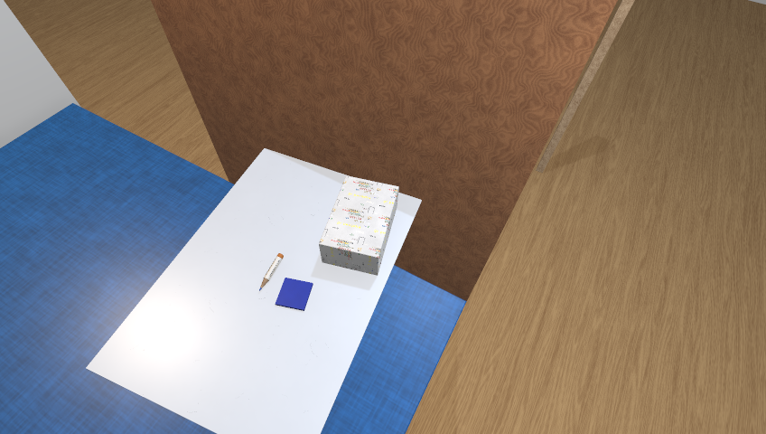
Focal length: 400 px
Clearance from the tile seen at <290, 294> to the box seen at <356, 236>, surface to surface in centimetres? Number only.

5

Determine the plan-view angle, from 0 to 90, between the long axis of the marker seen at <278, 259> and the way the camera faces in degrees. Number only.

18

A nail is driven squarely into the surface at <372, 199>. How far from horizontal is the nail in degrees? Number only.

90

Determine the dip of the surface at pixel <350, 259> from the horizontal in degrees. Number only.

90

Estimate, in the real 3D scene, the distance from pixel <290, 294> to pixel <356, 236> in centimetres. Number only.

17

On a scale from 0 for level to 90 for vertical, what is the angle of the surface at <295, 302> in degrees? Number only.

1

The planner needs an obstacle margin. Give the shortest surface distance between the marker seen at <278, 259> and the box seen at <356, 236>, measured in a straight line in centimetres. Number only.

8

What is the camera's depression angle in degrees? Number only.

55

